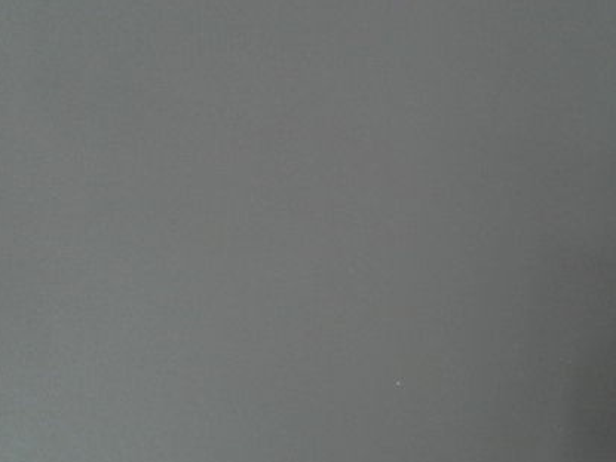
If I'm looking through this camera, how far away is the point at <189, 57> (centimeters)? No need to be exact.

37 centimeters.

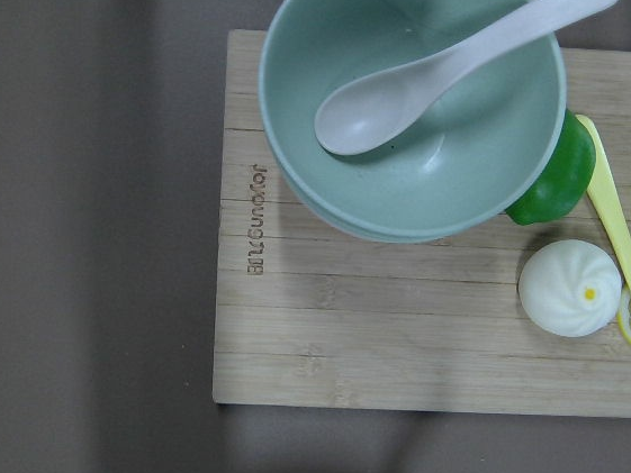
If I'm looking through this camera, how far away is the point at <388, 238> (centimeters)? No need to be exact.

23 centimeters.

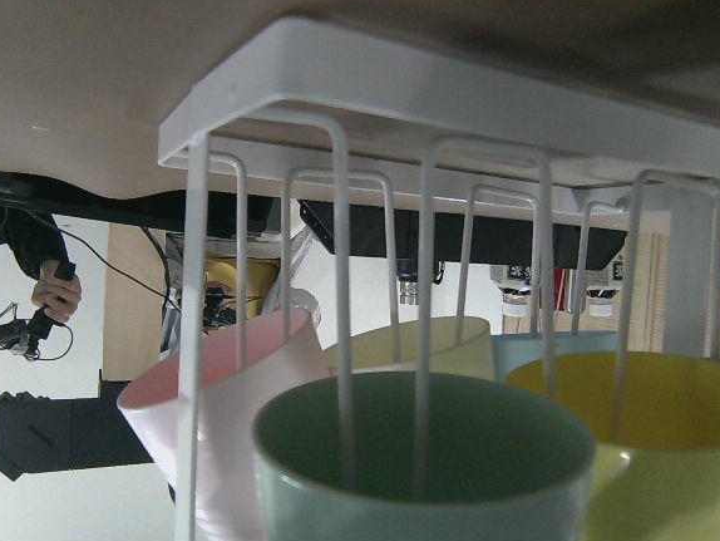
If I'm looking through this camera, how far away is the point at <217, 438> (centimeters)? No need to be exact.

18 centimeters.

